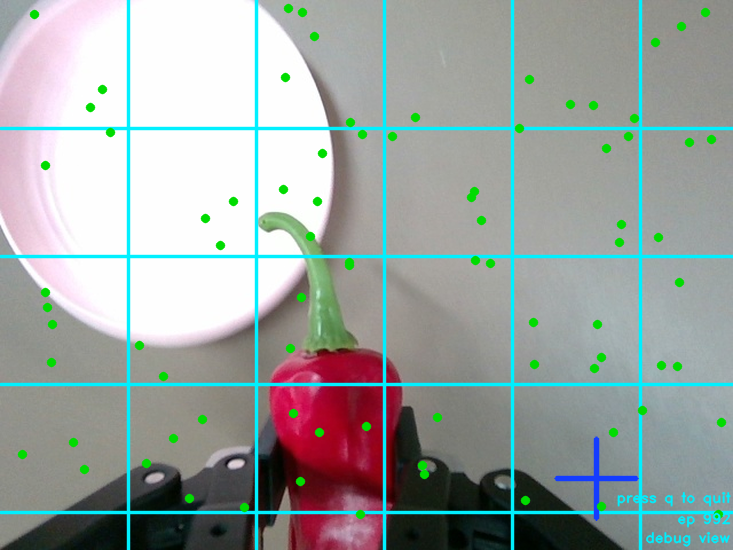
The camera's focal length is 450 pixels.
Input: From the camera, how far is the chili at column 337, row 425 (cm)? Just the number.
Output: 12.1
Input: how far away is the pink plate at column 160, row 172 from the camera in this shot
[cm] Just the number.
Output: 25.4
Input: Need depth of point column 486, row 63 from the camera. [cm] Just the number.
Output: 24.3
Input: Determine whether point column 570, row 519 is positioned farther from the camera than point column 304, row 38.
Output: no
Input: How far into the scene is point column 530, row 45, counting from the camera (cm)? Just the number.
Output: 24.1
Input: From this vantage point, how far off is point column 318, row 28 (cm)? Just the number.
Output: 24.7
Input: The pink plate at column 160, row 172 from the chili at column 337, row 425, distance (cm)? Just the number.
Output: 20.1
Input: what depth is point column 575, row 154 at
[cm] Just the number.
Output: 24.5
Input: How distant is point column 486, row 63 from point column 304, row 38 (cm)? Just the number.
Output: 10.3
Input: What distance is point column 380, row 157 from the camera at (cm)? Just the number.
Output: 25.2
